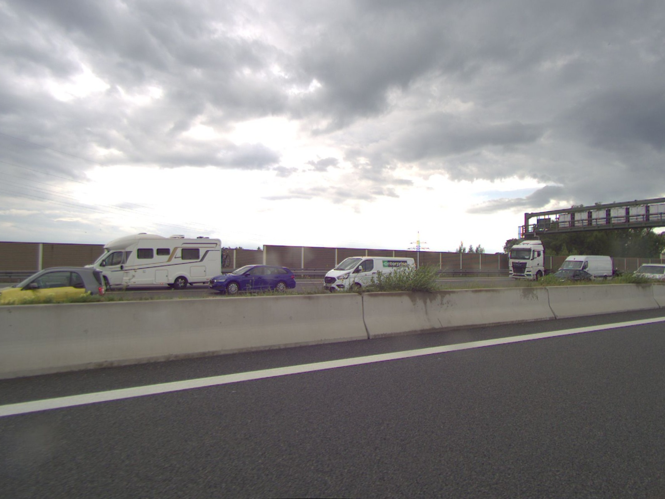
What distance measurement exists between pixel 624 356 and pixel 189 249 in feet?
67.8

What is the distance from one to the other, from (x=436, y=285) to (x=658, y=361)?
3.83 meters

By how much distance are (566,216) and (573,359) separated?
52155 mm

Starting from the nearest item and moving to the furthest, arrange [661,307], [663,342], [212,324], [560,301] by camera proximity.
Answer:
[212,324] < [663,342] < [560,301] < [661,307]

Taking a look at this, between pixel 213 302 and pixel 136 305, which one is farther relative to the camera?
pixel 213 302

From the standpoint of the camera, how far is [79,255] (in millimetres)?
35628

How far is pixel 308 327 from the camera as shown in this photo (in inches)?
272

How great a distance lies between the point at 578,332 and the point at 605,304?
5047 millimetres

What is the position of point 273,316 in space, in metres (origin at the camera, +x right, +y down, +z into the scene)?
(-0.97, 1.06, 6.66)

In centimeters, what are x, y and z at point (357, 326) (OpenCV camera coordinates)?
(45, 134, 744)

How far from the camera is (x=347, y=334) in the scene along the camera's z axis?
7.27 meters

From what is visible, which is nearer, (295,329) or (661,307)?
(295,329)

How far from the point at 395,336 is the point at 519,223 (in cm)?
5568

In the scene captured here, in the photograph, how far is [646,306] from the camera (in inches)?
514

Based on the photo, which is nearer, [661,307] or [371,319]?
[371,319]

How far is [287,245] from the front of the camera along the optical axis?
124 feet

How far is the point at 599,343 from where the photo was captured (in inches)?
289

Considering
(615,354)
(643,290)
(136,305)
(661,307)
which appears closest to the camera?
(136,305)

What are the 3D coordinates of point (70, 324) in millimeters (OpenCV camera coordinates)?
(-3362, 929, 5096)

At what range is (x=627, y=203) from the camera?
155 feet

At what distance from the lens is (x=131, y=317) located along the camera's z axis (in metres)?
5.48

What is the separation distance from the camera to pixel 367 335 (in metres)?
7.46

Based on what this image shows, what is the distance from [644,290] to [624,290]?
1426 mm
